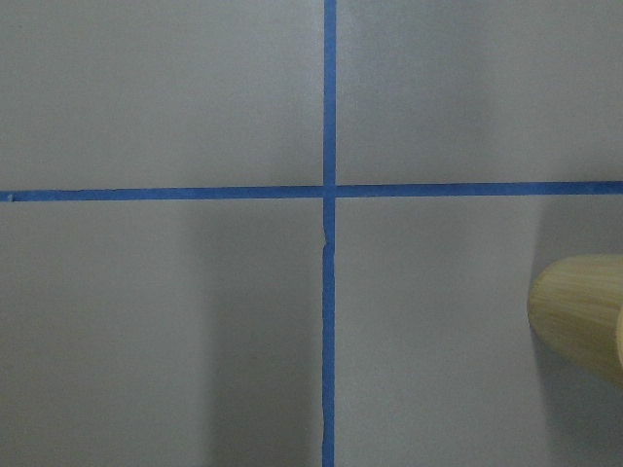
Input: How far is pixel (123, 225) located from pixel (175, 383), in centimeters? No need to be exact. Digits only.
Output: 14
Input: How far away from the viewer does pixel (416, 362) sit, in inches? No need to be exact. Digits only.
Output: 14
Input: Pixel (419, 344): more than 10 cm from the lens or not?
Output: Yes.
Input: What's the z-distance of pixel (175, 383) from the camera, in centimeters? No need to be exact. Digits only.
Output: 38
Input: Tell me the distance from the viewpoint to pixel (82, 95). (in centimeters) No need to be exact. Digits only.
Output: 40
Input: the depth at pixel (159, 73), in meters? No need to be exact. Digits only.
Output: 0.39
